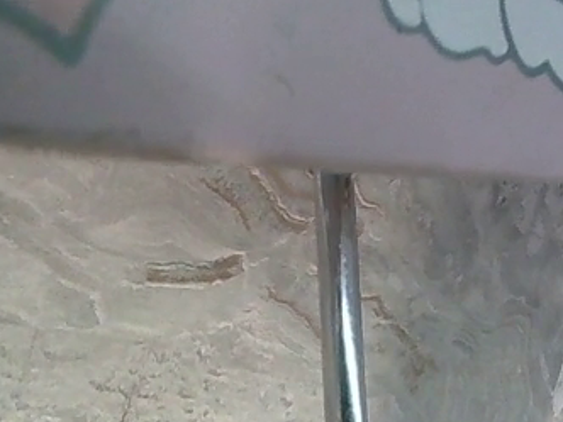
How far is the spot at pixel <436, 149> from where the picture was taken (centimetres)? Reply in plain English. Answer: The estimated depth of the spot at pixel <436, 149> from the camera is 7.5 cm.
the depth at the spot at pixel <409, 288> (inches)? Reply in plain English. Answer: Measured from the camera, the spot at pixel <409, 288> is 8.1 in away.
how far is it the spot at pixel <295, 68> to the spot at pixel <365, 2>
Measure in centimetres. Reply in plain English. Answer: Going straight from the spot at pixel <295, 68> to the spot at pixel <365, 2> covers 1.1 cm.
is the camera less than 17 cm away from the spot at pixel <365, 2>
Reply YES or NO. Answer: YES.
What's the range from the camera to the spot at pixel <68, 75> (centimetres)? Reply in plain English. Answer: The spot at pixel <68, 75> is at a depth of 5.8 cm.
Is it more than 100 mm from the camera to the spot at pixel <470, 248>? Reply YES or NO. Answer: YES.
